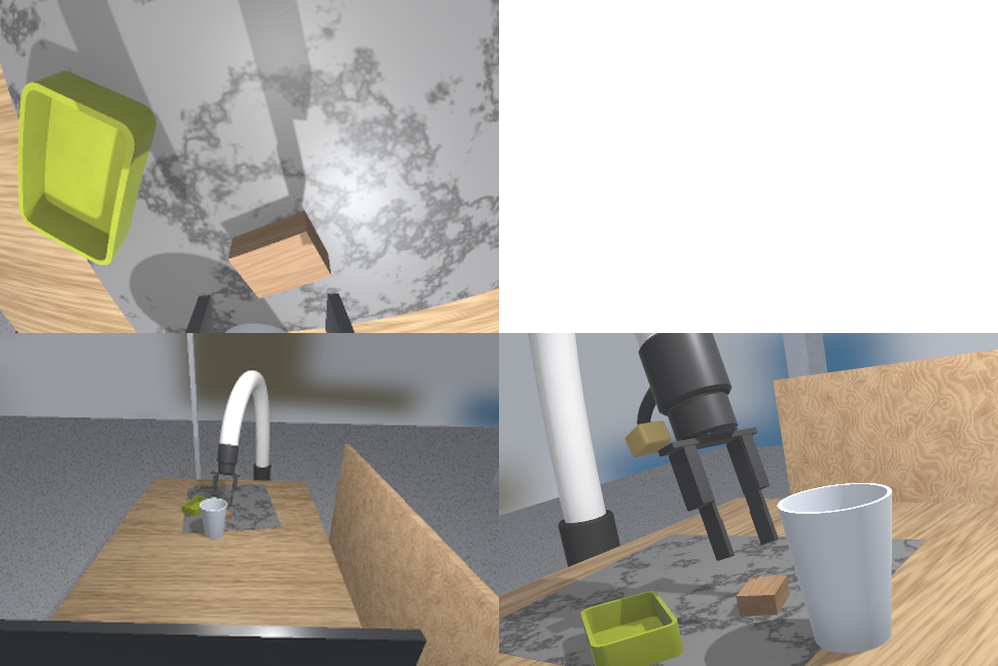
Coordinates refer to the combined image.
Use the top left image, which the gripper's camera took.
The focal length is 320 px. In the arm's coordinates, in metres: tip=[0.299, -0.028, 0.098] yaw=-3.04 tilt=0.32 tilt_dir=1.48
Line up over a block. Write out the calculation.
Block: at (279, 256)
Where the gripper would land: (272, 261)
Error right in the picture ≈ 0.003 m
Error up in the picture ≈ 0.005 m
Picture right, in the arm's axes = (cos(yaw), sin(yaw)) = (cos(-3.04), sin(-3.04)) = (-0.995, -0.101)
Picture up, in the arm's axes = (-sin(yaw), cos(yaw)) = (0.101, -0.995)
Move = error right · picture right + error up · picture up = 0.003 · (-0.995, -0.101) + 0.005 · (0.101, -0.995) = (-0.002, -0.005) m
Target = tip + move = (0.299, -0.028) + (-0.002, -0.005) = (0.297, -0.033) m
Length of the move = √((-0.002)² + (-0.005)²) = 0.005 m
Already lined up (within 0.02 m)? 0.005 < 0.02, so yes
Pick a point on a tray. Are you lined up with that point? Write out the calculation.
Tray: at (82, 162)
Where the gripper would land: (272, 261)
Error right in the picture ≈ -0.113 m
Error up in the picture ≈ 0.051 m
Picture right, in the arm's axes = (cos(yaw), sin(yaw)) = (cos(-3.04), sin(-3.04)) = (-0.995, -0.101)
Picture up, in the arm's axes = (-sin(yaw), cos(yaw)) = (0.101, -0.995)
Move = error right · picture right + error up · picture up = -0.113 · (-0.995, -0.101) + 0.051 · (0.101, -0.995) = (0.118, -0.039) m
Target = tip + move = (0.299, -0.028) + (0.118, -0.039) = (0.417, -0.067) m
Length of the move = √(0.118² + (-0.039)²) = 0.124 m
Lined up (within 0.02 m)? 0.124 ≥ 0.02, so no
